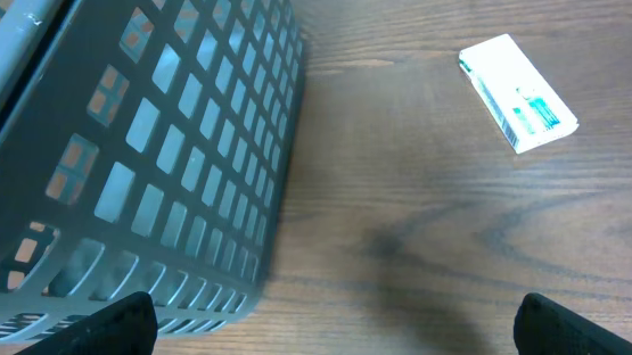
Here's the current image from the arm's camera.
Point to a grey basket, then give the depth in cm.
[173, 148], 19.9 centimetres

